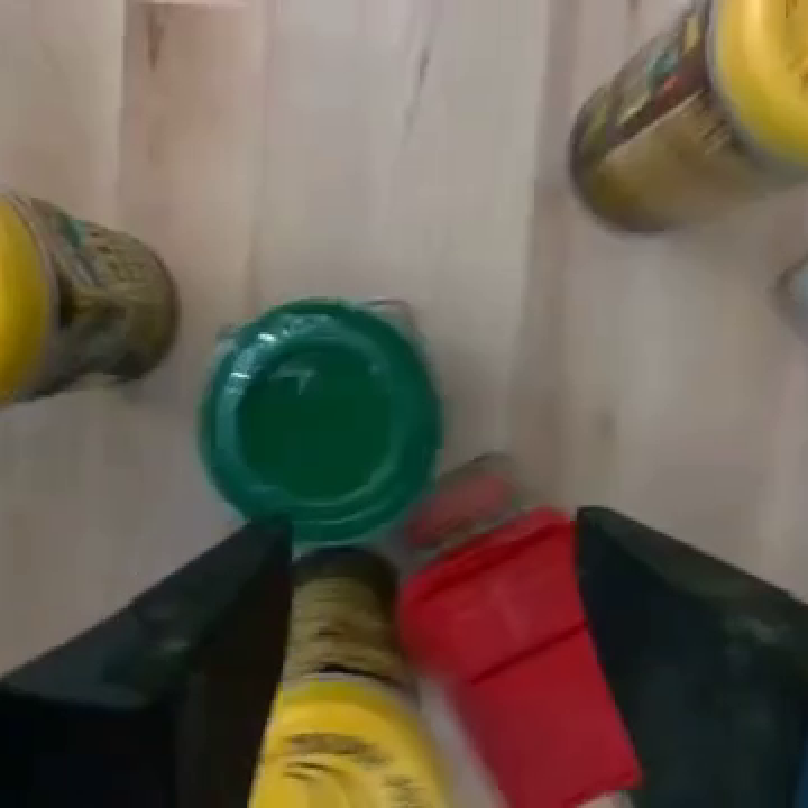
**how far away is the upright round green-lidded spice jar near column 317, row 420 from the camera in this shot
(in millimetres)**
Roughly 138 millimetres

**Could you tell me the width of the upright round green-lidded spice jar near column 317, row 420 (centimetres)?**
Roughly 4.7 centimetres

